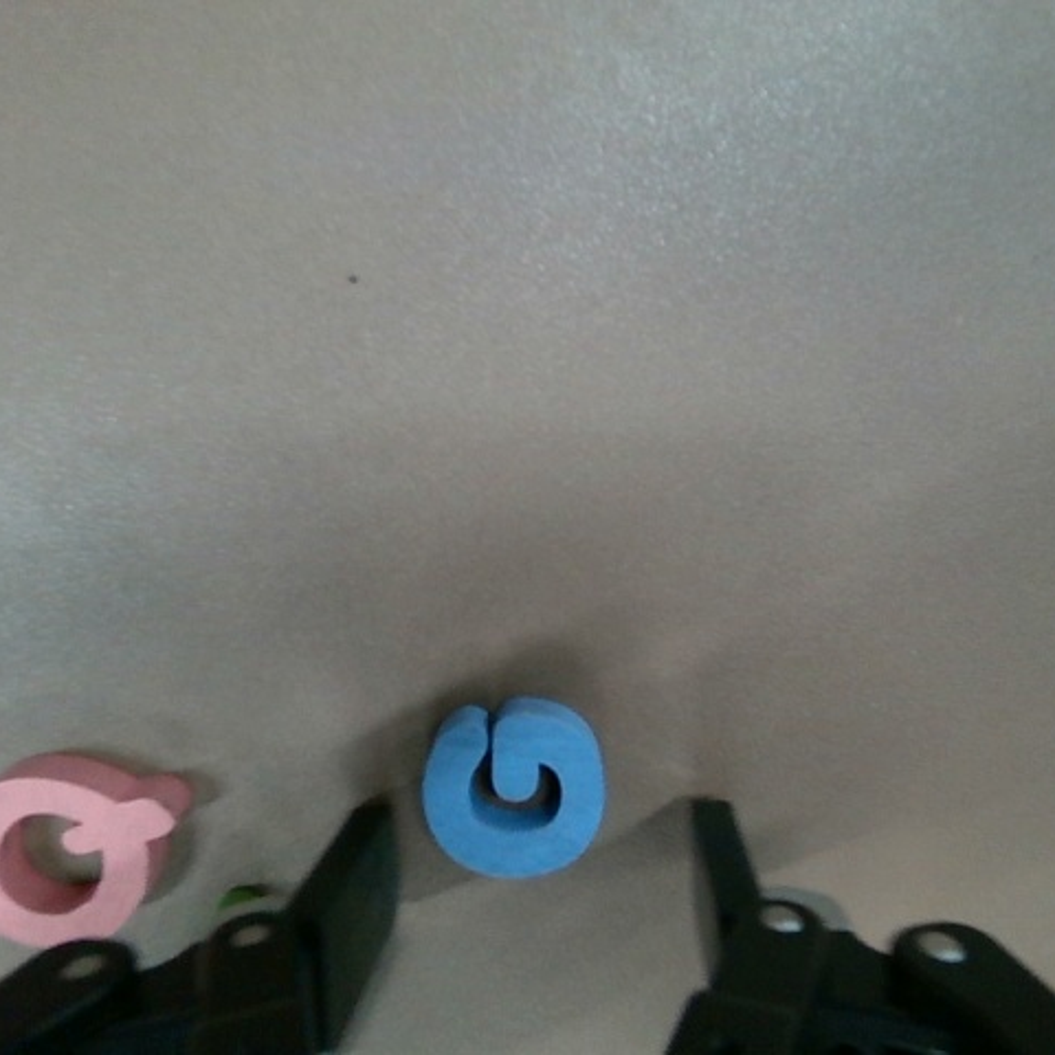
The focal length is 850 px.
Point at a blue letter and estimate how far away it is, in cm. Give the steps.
Location: (517, 787)
Endpoints: (420, 787), (605, 787)
Span in pixels = 605 - 420 = 185 px
Physical span: about 3.1 cm
Distance = focal length * physical span / span in pixels = 850 * 3.1 / 185 = 14.2 cm
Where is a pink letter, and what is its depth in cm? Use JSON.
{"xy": [64, 845], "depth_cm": 14.8}
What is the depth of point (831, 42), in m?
0.13
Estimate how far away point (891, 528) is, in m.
0.15
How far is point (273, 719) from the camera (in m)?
0.15
